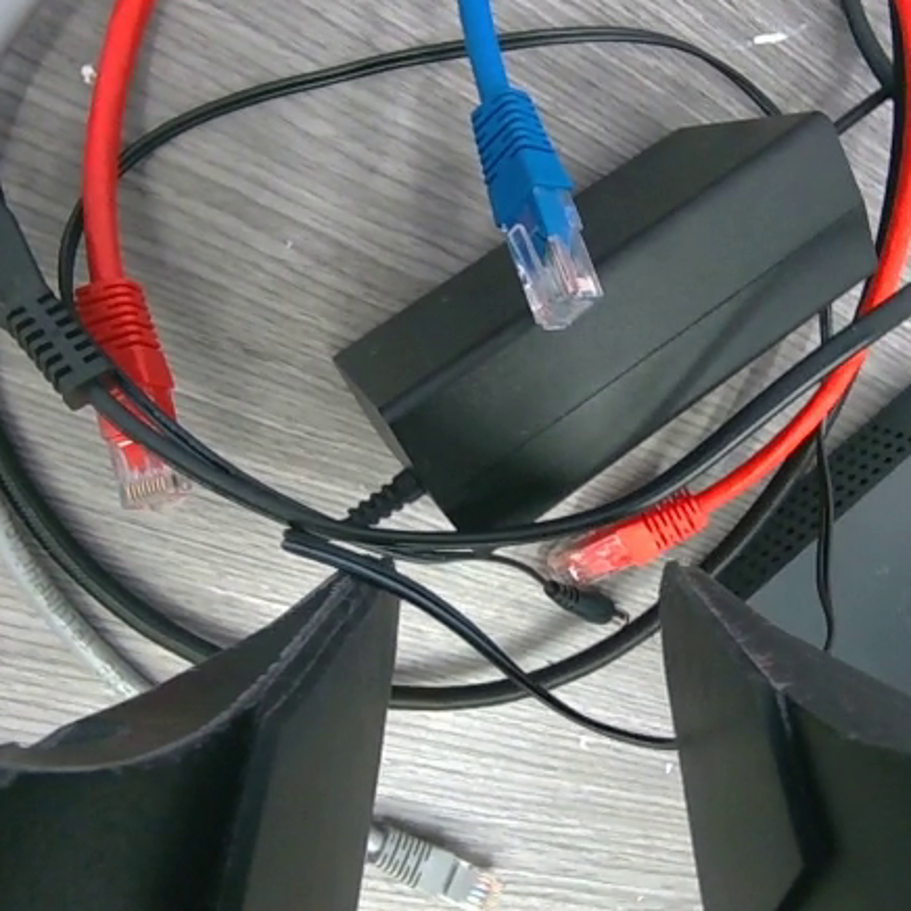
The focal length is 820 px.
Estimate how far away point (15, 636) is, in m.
0.184
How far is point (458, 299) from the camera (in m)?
0.172
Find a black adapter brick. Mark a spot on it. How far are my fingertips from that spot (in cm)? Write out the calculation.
Where the fingertips would meet: pixel (526, 588), depth ≈ 14.9 cm
Black adapter brick: pixel (726, 232), depth ≈ 15.5 cm
Ahead = object depth - fingertip depth = 15.5 - 14.9 = 0.6 cm
Right of the fingertips ≈ 3.8 cm
Down from the fingertips ≈ -6.6 cm
Straight-line distance = √(ahead² + right² + down²) = √(0.6² + 3.8² + (-6.6)²) = 7.6 cm
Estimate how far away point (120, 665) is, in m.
0.190
